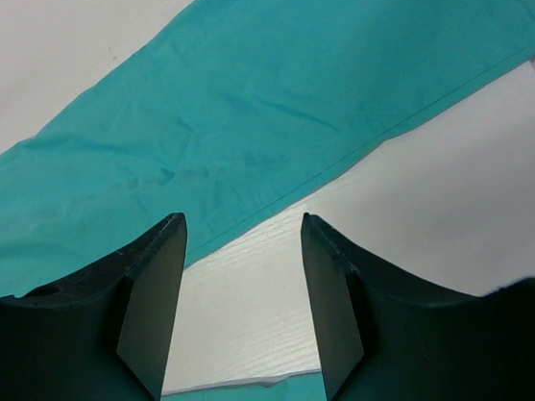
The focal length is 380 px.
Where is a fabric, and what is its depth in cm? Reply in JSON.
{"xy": [328, 45], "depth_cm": 27.9}
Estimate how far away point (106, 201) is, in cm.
34.1
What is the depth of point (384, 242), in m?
0.264
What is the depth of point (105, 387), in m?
0.072
